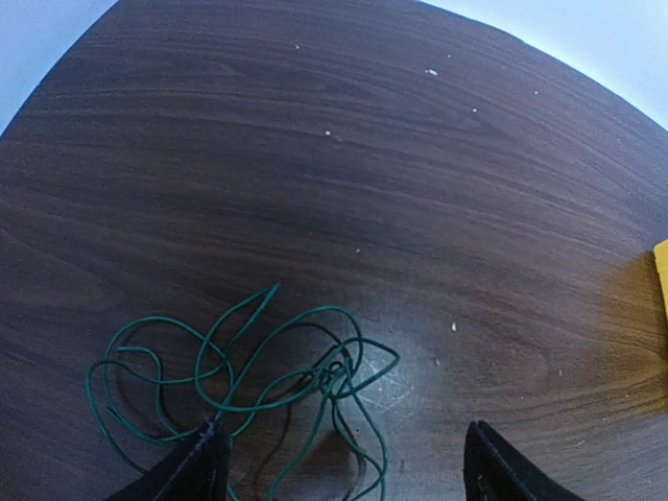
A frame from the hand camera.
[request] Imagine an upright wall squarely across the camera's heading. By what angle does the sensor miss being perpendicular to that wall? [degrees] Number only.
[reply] 27
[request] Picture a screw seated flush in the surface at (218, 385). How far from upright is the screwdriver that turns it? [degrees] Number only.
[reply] 1
